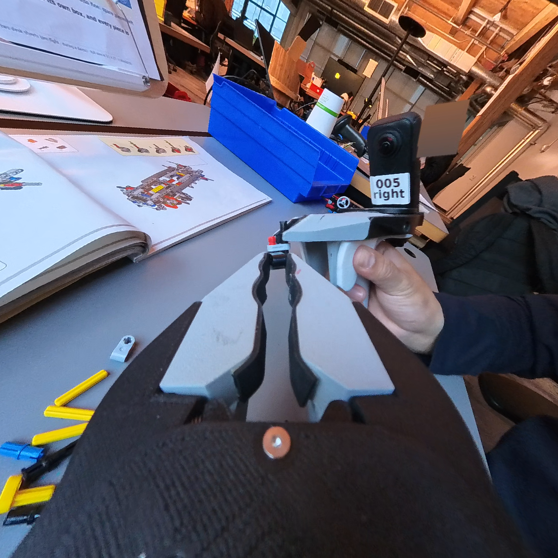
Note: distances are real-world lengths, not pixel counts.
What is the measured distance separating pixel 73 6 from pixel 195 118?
0.325 meters

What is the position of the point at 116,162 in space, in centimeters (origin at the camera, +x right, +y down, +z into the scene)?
(-19.3, -13.9, 27.7)

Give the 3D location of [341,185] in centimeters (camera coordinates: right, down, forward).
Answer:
(14.3, -21.2, 53.0)

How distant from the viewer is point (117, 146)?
301 millimetres

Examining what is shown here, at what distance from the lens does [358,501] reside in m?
0.042

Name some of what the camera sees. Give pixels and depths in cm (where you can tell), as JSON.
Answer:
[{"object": "open booklet", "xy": [90, 193]}, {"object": "white sheet", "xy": [69, 27], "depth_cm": 24.0}, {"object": "white label", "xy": [389, 187], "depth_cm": 23.7}, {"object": "white cup", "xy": [325, 115], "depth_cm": 63.0}]

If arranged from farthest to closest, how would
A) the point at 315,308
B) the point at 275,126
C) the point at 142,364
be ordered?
the point at 275,126 > the point at 315,308 > the point at 142,364

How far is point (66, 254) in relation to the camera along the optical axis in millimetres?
138

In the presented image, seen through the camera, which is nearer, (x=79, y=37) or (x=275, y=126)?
(x=79, y=37)

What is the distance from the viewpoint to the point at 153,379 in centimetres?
6.6

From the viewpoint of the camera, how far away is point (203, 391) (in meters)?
0.063

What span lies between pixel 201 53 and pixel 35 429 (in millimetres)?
5793

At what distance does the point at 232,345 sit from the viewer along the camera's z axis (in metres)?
0.076

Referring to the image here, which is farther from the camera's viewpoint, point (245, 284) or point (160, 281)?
point (160, 281)

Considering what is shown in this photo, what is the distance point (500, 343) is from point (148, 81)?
0.532 metres

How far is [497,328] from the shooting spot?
24.4cm

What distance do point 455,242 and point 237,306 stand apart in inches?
53.04

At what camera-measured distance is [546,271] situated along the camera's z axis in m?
0.873
